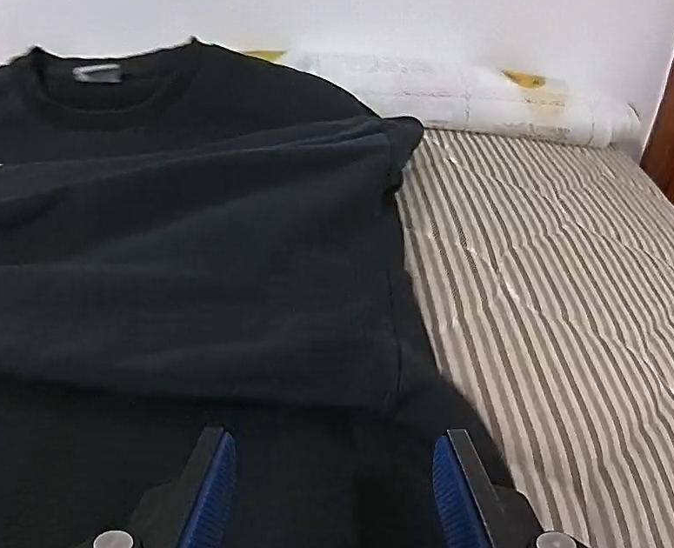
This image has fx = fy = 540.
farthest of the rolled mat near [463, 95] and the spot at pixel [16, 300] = the rolled mat near [463, 95]
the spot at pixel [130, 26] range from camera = 0.442 m
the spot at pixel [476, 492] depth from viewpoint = 0.092 m
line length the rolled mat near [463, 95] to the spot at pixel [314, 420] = 0.348 m
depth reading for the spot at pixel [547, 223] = 0.366 m
